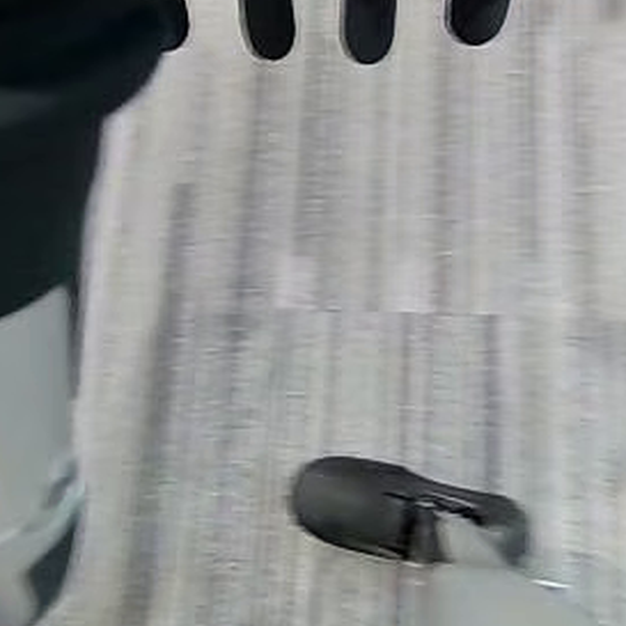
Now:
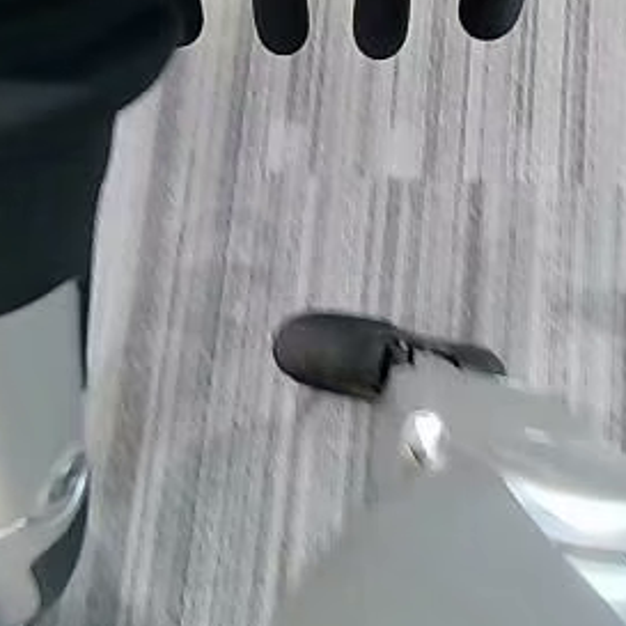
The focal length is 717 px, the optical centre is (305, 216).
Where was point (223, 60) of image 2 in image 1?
[228, 197]
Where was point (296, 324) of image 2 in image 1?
[312, 471]
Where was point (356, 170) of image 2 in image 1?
[366, 307]
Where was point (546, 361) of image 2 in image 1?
[571, 510]
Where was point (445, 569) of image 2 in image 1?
out of view
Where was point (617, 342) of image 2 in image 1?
out of view
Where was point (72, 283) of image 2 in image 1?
on the gripper
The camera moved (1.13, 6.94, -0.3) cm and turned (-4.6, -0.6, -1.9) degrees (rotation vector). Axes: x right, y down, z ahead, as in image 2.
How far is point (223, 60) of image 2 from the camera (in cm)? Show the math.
In image 1: (228, 197)
Lens distortion: small
Corrected for the turn = (228, 197) rotated by (4.6, 0.6, 1.9) degrees = (237, 137)
Parallax in y = 137 − 60 = 77 px
Pixels from centre = 137 − 216 = -79 px
Depth = (focal length × move down − pixels from centre × move ahead) / parallax = (717 × 6.94 − (-79) × (-0.3)) / 77 = (4975.98 − 23.7) / 77 = 4952.28 / 77 = 64.3 cm
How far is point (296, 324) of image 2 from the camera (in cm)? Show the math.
In image 1: (312, 471)
Lens distortion: small
Corrected for the turn = (312, 471) rotated by (4.6, 0.6, 1.9) degrees = (312, 408)
Parallax in y = 408 − 324 = 84 px
Pixels from centre = 408 − 216 = 192 px
Depth = (focal length × move down − pixels from centre × move ahead) / parallax = (717 × 6.94 − 192 × (-0.3)) / 84 = (4975.98 − (-57.6)) / 84 = 5033.58 / 84 = 59.9 cm
